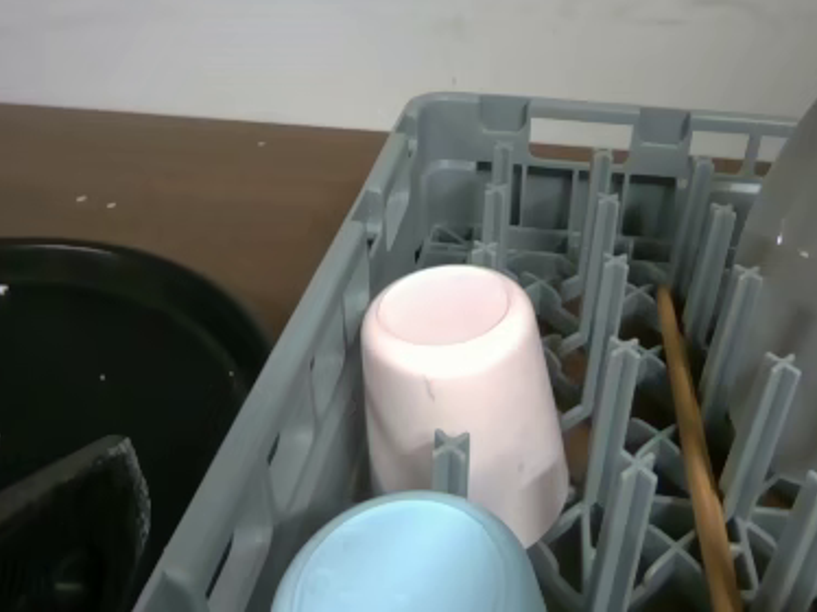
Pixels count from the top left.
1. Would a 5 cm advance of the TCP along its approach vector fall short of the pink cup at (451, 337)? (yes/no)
yes
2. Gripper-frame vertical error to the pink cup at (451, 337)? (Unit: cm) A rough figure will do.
down by 6 cm
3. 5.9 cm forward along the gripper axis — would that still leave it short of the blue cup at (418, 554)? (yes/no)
no
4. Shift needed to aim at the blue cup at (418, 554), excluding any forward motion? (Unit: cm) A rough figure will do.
left by 1 cm / down by 6 cm
